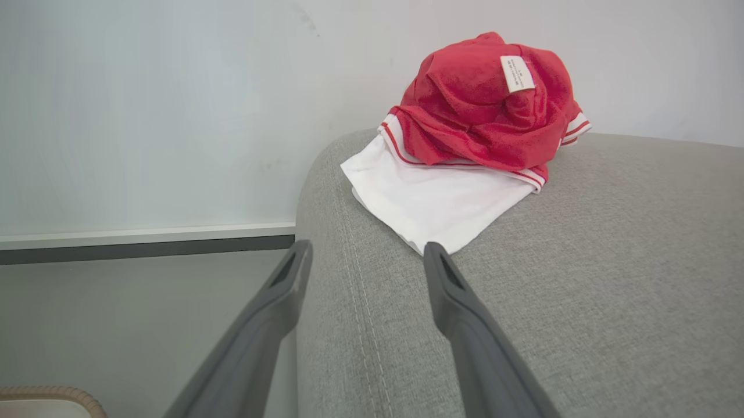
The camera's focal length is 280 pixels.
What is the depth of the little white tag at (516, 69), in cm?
20.2
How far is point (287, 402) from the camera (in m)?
0.398
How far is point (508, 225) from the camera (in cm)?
19.8
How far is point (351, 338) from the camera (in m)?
0.167
